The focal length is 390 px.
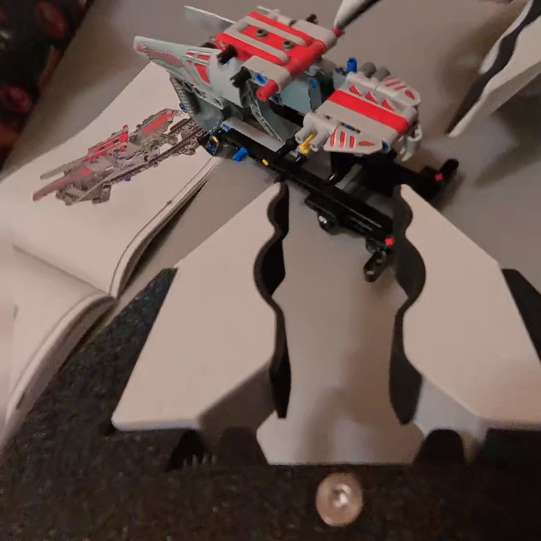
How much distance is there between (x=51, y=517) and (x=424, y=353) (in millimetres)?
60

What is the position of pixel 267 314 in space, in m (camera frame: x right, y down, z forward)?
(0.000, 0.009, 0.085)

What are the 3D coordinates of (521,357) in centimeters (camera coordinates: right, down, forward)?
(4.7, 1.6, 6.8)

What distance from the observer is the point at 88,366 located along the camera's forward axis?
0.265 ft

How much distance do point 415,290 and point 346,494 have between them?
56mm

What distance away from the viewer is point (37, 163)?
31.5cm

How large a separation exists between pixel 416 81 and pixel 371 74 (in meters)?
0.112

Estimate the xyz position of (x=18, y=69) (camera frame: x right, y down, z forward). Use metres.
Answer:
(-0.201, -0.167, 0.350)

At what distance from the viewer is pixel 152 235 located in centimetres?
25.5

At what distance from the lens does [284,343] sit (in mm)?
80

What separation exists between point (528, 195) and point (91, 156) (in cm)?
29.6

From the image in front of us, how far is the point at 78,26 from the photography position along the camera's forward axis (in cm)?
41.4

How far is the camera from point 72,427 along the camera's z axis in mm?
71

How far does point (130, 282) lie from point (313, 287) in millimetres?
111

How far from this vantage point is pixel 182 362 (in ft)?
0.257

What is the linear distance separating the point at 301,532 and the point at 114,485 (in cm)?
2.8

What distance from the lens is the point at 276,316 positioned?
0.277 ft

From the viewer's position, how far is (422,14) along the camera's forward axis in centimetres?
28.4
